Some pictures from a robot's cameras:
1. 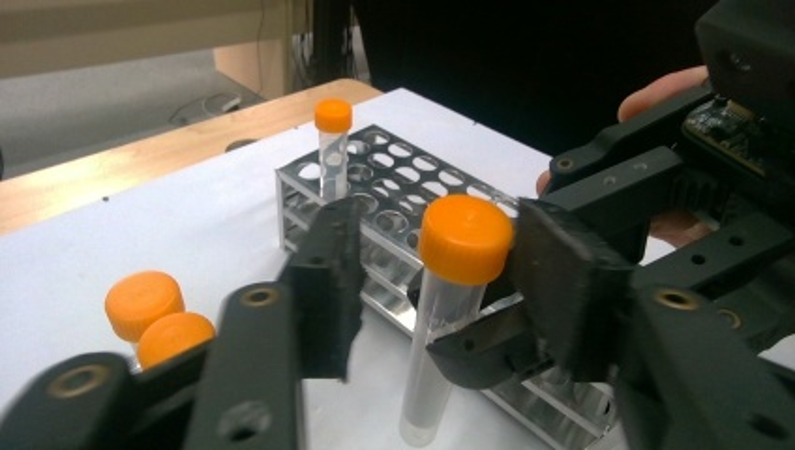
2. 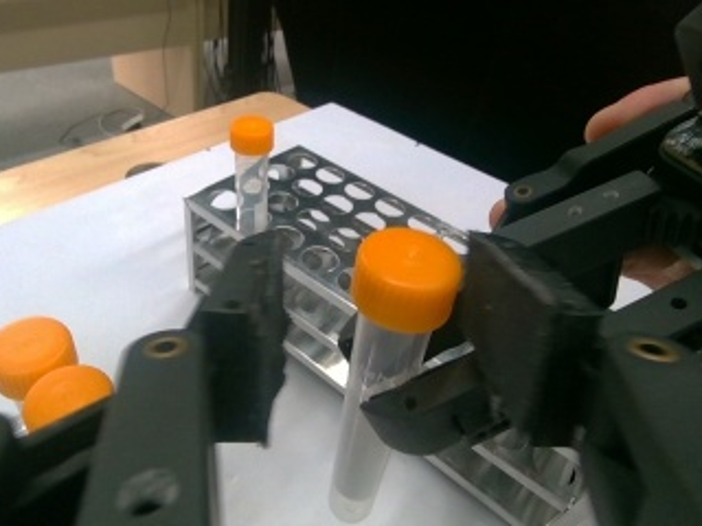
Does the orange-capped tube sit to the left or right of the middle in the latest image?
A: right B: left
B
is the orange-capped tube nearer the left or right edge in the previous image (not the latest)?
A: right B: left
B
